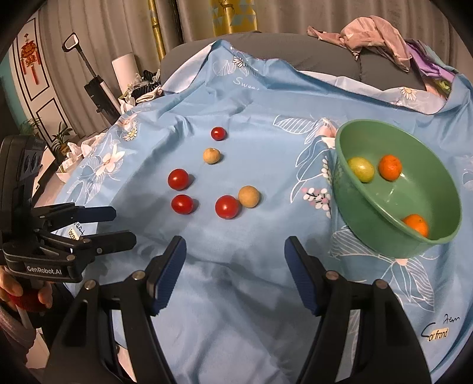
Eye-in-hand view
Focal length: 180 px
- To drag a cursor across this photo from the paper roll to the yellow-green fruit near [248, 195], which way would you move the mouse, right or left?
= right
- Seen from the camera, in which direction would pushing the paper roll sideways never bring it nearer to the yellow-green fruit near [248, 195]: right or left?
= left
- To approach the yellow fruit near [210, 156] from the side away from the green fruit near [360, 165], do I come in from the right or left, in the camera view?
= left
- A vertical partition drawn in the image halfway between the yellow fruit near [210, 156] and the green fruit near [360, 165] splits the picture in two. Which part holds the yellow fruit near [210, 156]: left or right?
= left
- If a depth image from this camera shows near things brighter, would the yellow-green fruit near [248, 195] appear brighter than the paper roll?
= yes
